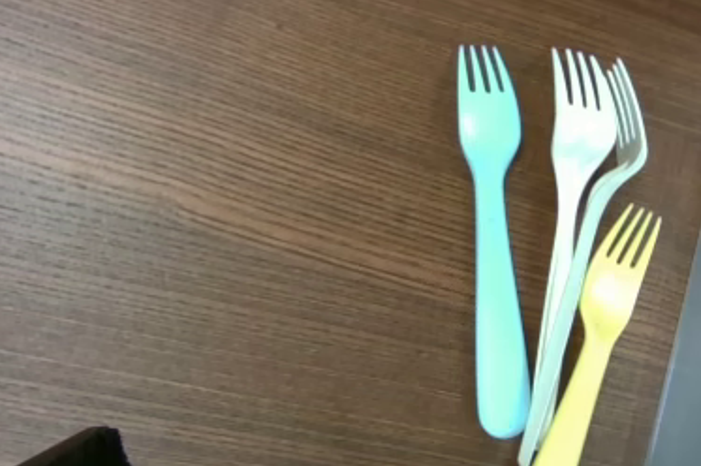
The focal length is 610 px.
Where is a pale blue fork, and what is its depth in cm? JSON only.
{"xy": [487, 108], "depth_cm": 24.2}
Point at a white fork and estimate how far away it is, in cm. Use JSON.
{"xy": [630, 124], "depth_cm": 25.0}
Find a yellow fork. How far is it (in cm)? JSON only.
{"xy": [621, 256], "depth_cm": 25.8}
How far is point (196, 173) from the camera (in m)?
0.23
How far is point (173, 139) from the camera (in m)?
0.23
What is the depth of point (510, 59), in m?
0.26
